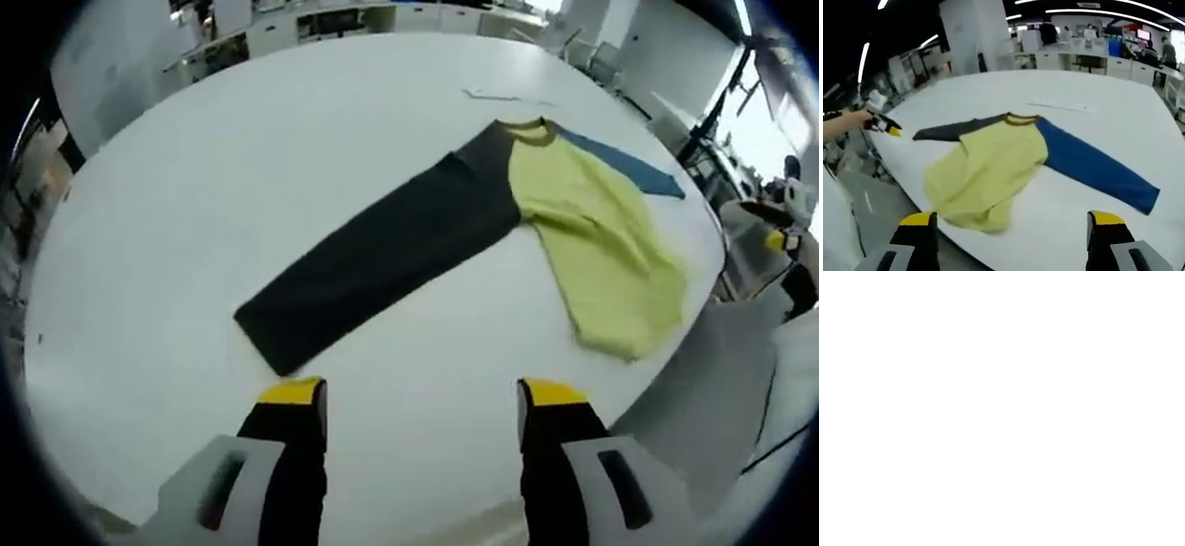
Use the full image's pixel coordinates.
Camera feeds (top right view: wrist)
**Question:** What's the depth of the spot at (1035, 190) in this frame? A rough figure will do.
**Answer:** 0.3 m.

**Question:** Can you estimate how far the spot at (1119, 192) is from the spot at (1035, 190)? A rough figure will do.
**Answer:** 0.2 m.

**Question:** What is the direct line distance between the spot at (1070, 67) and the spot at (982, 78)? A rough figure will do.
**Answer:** 2.4 m.

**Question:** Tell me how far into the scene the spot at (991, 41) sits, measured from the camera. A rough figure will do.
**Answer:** 2.6 m.

